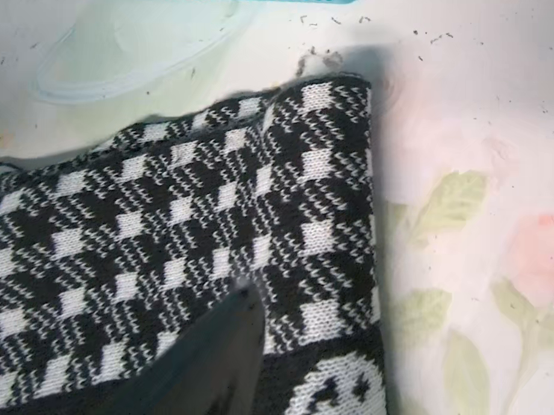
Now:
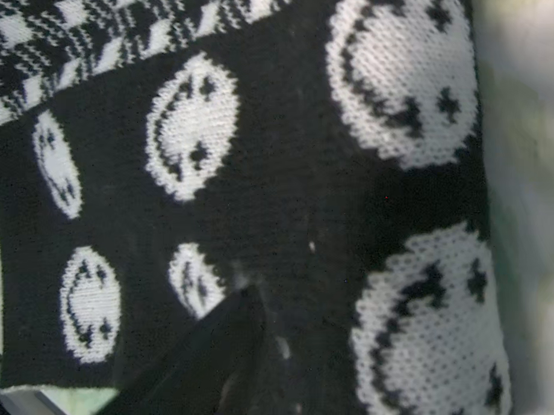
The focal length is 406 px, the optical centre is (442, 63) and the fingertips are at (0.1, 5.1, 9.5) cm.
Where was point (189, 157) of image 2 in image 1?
out of view
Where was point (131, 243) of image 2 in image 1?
out of view
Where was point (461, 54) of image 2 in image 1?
[376, 409]
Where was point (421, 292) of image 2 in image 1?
out of view
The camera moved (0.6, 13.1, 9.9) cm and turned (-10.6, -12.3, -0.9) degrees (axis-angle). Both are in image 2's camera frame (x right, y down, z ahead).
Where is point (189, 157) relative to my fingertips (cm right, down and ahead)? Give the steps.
In image 1: out of view, so can't triangulate
Depth by eye ≈ 20.2 cm
Right of the camera ≈ -12.6 cm
Down from the camera ≈ 4.3 cm
Offset = (right, down, depth) - fingertips = (-12.6, 4.3, 20.2) - (0.1, 5.1, 9.5) = (-12.7, -0.8, 10.7) cm
If I closed now, would that point be between the fingertips? no
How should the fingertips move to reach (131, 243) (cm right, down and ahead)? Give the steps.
In image 1: out of view, so can't triangulate
Depth by eye ≈ 22.4 cm
Right of the camera ≈ -17.2 cm
Down from the camera ≈ 9.3 cm
Offset = (right, down, depth) - fingertips = (-17.2, 9.3, 22.4) - (0.1, 5.1, 9.5) = (-17.3, 4.2, 12.9) cm
If I closed now, would that point be between the fingertips? no
